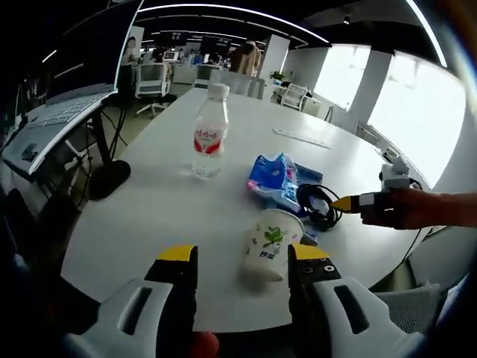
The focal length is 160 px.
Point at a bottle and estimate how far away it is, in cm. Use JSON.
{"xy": [212, 119], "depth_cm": 22.1}
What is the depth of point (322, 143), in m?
0.648
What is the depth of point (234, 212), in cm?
25.7
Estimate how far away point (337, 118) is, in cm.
291.1
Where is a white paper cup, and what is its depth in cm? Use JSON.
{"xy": [279, 227], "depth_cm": 18.1}
